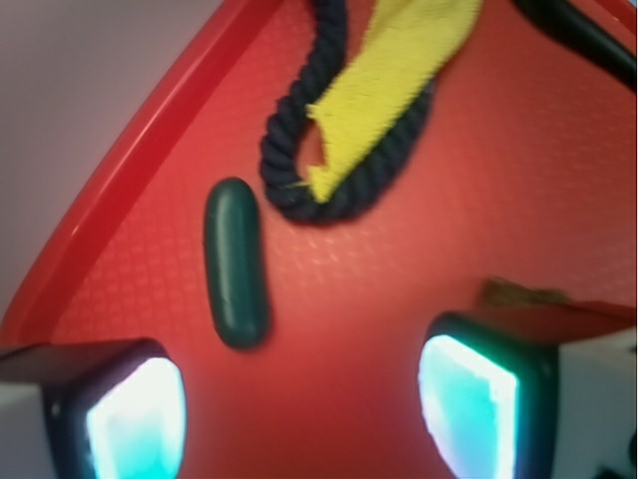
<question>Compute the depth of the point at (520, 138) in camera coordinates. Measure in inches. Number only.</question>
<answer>5.9</answer>
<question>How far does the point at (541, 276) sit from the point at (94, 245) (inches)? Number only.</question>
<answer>8.2</answer>
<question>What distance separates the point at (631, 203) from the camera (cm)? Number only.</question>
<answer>14.3</answer>
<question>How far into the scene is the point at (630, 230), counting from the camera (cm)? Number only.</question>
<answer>14.2</answer>
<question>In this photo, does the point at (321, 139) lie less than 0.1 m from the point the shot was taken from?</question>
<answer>nope</answer>
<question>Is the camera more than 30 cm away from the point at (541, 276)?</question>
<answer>nope</answer>
